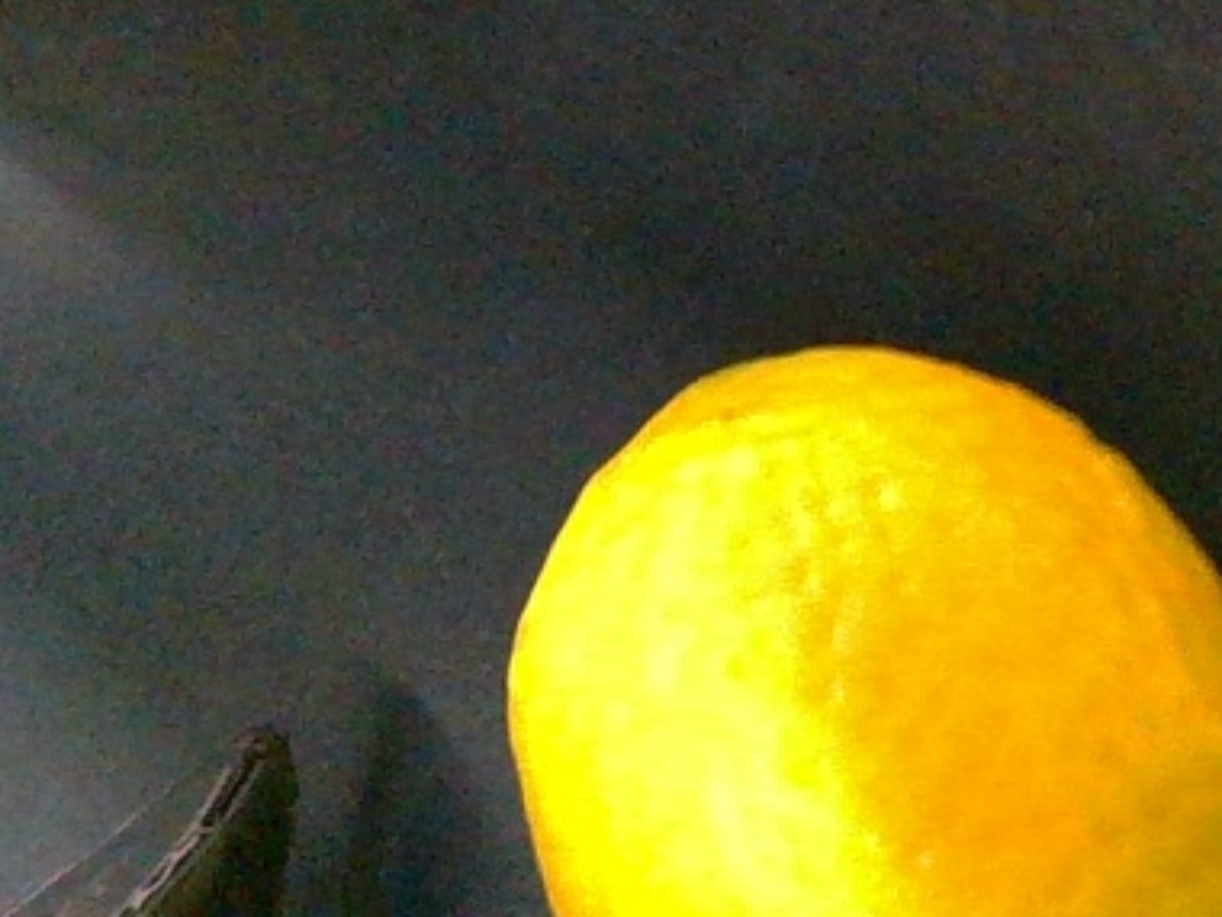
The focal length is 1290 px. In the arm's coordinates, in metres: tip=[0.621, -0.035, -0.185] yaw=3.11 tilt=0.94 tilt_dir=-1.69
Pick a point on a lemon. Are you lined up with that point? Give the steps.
Lemon: pixel (959, 799)
Where the gripper would land, going straight down: (802, 775)
Error right in the image ≈ 0.003 m
Error up in the image ≈ -0.006 m
Image right, in the arm's axes = (cos(yaw), sin(yaw)) = (cos(3.11), sin(3.11)) = (-1.000, 0.032)
Image up, in the arm's axes = (-sin(yaw), cos(yaw)) = (-0.032, -1.000)
Move = error right * image right + error up * image up = 0.003 * (-1.000, 0.032) + (-0.006) * (-0.032, -1.000) = (-0.003, 0.006) m
New position = tip + move = (0.621, -0.035) + (-0.003, 0.006) = (0.618, -0.029) m
Distance to move = sqrt((-0.003)^2 + 0.006^2) = 0.007 m
Lined up (within 0.02 m)? 0.007 < 0.02, so yes
